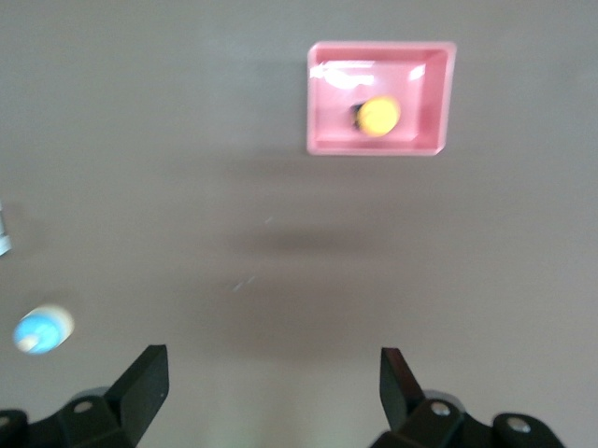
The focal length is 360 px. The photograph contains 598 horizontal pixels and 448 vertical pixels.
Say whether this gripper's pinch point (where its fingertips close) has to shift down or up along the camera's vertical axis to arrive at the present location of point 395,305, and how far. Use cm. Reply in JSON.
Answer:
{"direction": "down", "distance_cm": 5.7}

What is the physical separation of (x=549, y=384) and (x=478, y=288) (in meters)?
0.22

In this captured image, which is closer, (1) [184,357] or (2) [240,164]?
(2) [240,164]

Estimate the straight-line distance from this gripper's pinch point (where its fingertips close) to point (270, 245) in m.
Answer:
0.34

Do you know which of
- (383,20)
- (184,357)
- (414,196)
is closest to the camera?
(383,20)

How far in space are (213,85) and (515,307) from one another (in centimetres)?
52.0

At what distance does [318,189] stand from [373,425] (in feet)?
1.34

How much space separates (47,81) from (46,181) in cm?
12.6

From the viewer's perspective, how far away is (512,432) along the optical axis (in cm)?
9.4

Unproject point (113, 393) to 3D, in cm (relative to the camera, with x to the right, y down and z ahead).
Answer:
(-6.0, 5.4, 11.4)

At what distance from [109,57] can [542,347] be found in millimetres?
723

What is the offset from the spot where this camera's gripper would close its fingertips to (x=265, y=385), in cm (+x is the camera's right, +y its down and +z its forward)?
(-4.5, 19.3, 40.6)

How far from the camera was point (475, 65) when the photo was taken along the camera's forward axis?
0.43 m

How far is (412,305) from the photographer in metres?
0.53

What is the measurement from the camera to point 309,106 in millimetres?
445

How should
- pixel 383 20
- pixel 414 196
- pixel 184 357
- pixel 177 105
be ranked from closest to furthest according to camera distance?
1. pixel 383 20
2. pixel 177 105
3. pixel 414 196
4. pixel 184 357

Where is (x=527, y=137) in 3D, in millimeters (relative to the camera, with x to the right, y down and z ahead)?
(287, -112, 455)

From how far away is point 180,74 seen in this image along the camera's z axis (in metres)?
0.43

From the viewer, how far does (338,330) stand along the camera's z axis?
21.25 inches

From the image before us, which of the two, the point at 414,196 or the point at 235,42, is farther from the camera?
the point at 414,196

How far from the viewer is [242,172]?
469 millimetres

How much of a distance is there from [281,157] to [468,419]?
15.48 inches

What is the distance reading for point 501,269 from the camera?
0.51 metres

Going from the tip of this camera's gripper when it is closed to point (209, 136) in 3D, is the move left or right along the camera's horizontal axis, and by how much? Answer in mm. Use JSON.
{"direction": "left", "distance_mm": 105}

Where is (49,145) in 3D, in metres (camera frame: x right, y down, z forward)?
(-0.323, -0.103, 0.458)

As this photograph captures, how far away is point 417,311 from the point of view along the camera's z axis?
530mm

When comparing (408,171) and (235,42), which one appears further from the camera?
(408,171)
